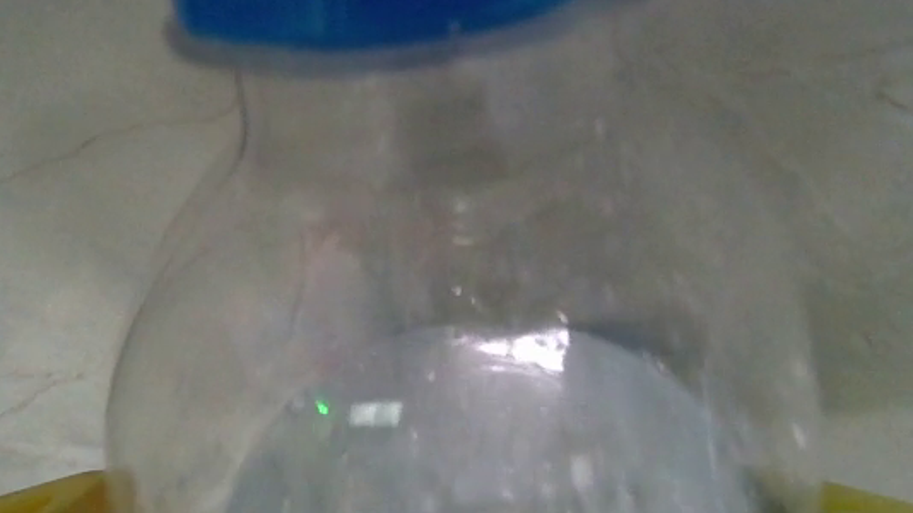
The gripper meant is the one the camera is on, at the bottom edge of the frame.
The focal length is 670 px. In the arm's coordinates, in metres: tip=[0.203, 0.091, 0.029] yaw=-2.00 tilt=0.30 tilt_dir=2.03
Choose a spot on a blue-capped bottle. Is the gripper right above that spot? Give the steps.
Blue-capped bottle: pixel (464, 387)
Spot straight below the gripper: (449, 389)
Offset right in the image: about 0.004 m
Offset up in the image: about 0.022 m
Image right, in the arm's axes = (cos(yaw), sin(yaw)) = (cos(-2.00), sin(-2.00)) = (-0.416, -0.909)
Image up, in the arm's axes = (-sin(yaw), cos(yaw)) = (0.909, -0.416)
Move = offset right * image right + offset up * image up = 0.004 * (-0.416, -0.909) + 0.022 * (0.909, -0.416) = (0.018, -0.013) m
New position = tip + move = (0.203, 0.091) + (0.018, -0.013) = (0.221, 0.078) m
Distance to move = sqrt(0.018^2 + (-0.013)^2) = 0.022 m
Lined up (within 0.02 m)? 0.022 >= 0.02, so no
